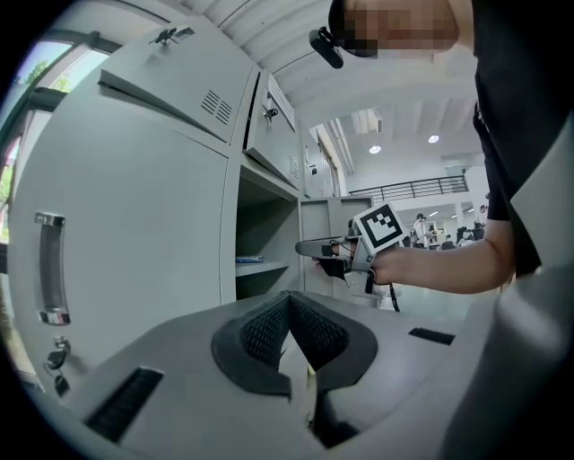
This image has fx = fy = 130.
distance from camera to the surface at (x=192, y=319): 2.4 in.
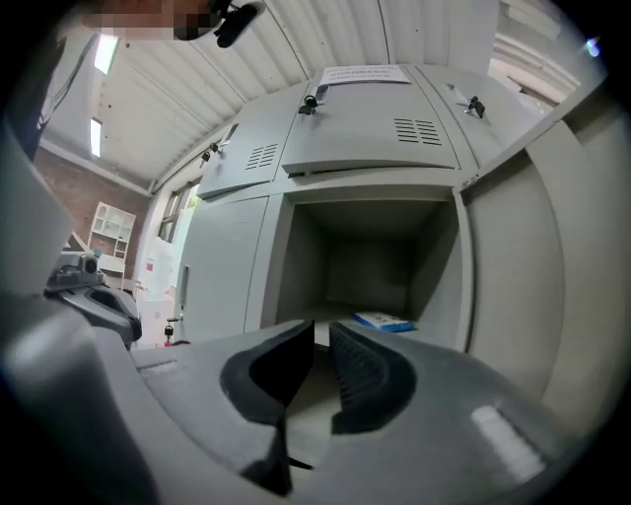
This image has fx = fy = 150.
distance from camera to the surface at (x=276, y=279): 8.7 in.
